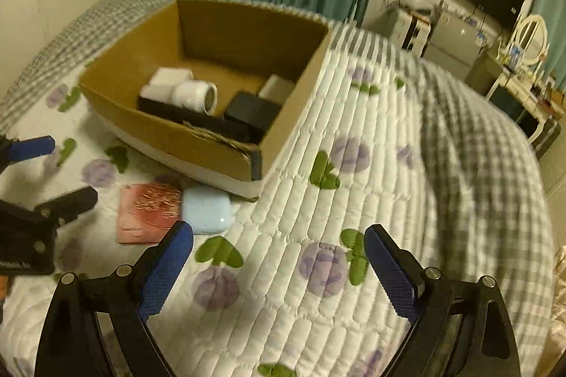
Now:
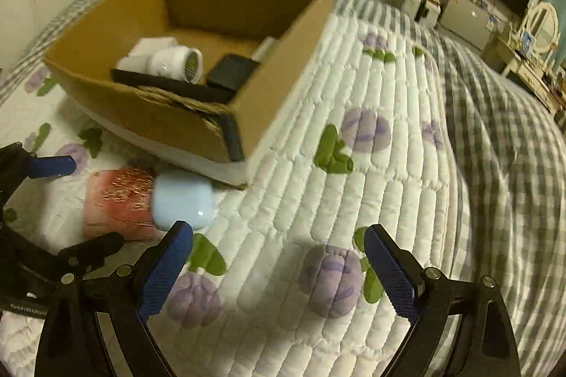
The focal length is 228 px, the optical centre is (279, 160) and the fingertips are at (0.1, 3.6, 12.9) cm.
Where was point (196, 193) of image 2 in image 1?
[219, 204]
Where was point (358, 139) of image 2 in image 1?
[344, 162]
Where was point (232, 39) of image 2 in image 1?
[240, 73]
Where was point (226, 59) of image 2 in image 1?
[240, 96]
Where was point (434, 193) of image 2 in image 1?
[404, 203]
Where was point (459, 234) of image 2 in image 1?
[426, 235]
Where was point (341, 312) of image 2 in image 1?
[332, 292]
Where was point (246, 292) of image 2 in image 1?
[259, 280]
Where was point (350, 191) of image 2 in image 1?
[337, 202]
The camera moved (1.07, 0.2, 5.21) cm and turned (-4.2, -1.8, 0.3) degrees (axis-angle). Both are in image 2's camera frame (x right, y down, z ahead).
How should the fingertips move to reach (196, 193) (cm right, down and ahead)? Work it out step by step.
In image 1: (219, 204)
Lens distortion: small
Without the rotation = (219, 204) rotated by (4.2, 1.8, -0.3) degrees = (227, 187)
Shift in x = 227 - 196 = 31 px
Pixels from centre = 227 - 279 = -52 px
Depth = (focal length * move right - pixels from centre * move ahead) / shift = (228 * 1.07 - (-52) * 5.21) / 31 = (243.96 - (-270.92)) / 31 = 514.88 / 31 = 16.6 cm
Right of the camera ~ -6.4 cm
Down from the camera ~ 2.5 cm
From the fingertips = (right, down, depth) - fingertips = (-6.4, 2.5, 16.6) - (0.1, 3.6, 12.9) = (-6.5, -1.1, 3.7) cm
Would closing now pinch that exact spot? no
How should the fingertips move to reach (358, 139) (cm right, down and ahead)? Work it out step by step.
In image 1: (344, 162)
Lens distortion: small
Without the rotation = (344, 162) rotated by (4.2, 1.8, -0.3) degrees = (352, 145)
Shift in x = 352 - 358 = -6 px, too small to triangulate
Depth by eye ~ 17.9 cm
Right of the camera ~ 6.5 cm
Down from the camera ~ -1.8 cm
From the fingertips = (right, down, depth) - fingertips = (6.5, -1.8, 17.9) - (0.1, 3.6, 12.9) = (6.4, -5.4, 5.0) cm
Would closing now pinch that exact spot? no
